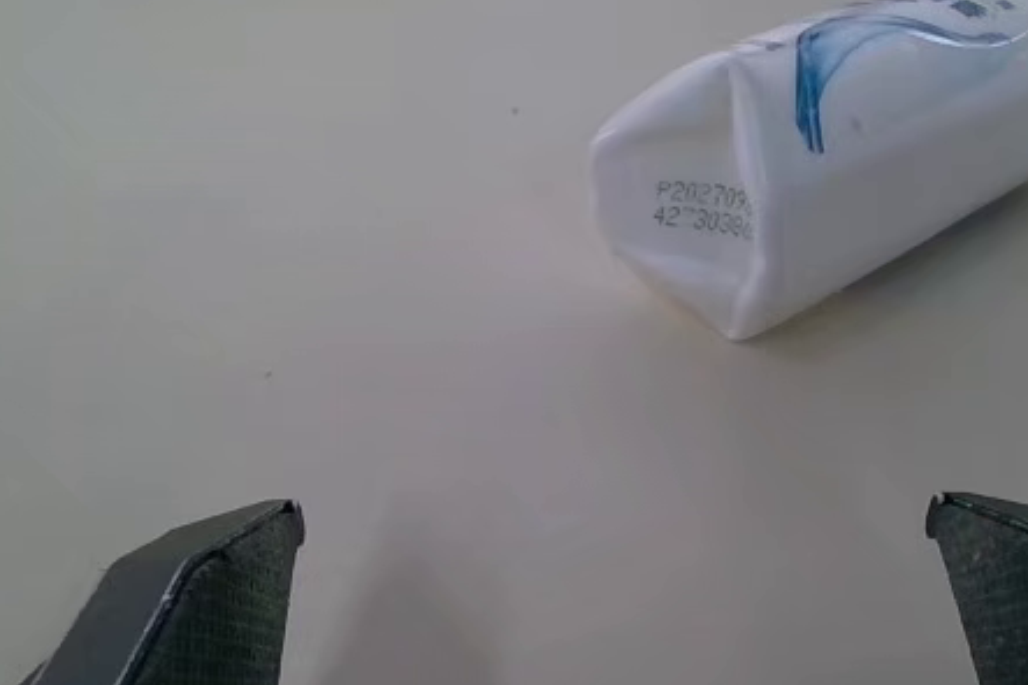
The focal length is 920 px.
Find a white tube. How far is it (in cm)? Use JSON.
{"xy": [892, 128], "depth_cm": 13.8}
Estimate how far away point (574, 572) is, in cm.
11.8
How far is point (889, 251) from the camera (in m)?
0.151
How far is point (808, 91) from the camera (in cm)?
13.2
